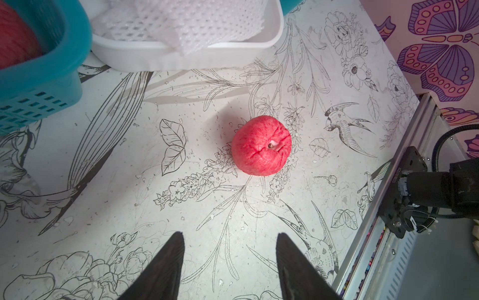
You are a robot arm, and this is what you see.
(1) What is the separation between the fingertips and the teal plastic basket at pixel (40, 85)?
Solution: 13.7 centimeters.
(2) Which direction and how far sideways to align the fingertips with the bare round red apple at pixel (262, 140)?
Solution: Right 3.3 centimeters.
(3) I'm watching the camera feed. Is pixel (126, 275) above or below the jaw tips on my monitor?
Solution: Below.
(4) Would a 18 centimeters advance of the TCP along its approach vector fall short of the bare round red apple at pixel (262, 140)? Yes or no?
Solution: No.
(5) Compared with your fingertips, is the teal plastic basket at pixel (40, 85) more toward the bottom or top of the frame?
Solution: Top.
